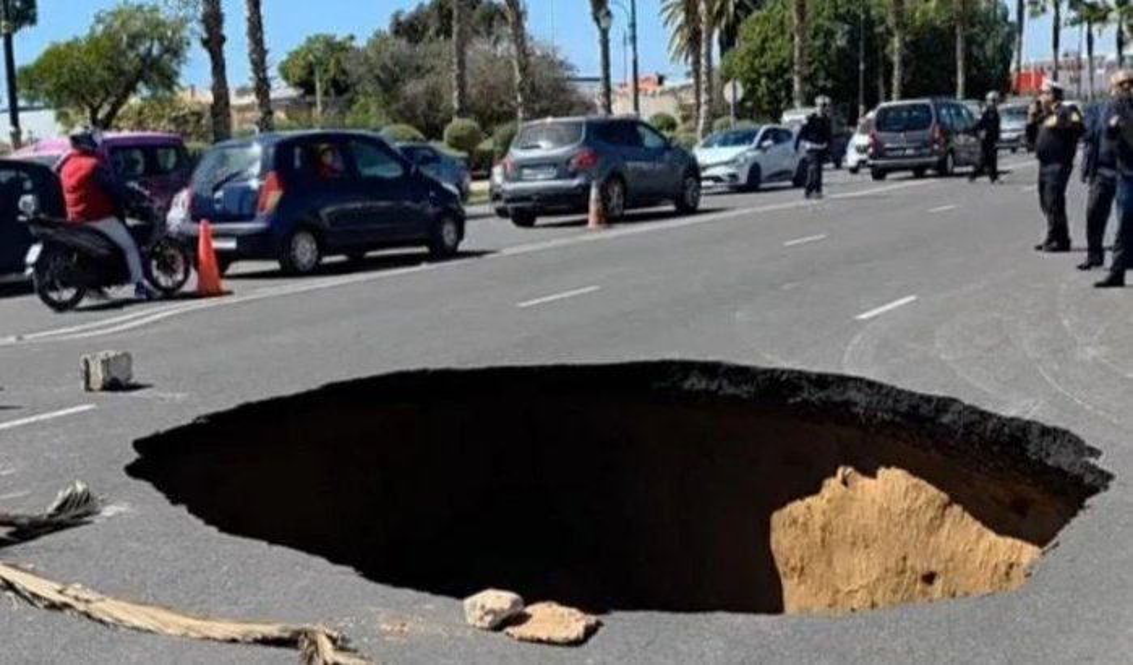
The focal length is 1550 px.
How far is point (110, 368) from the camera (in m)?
10.02
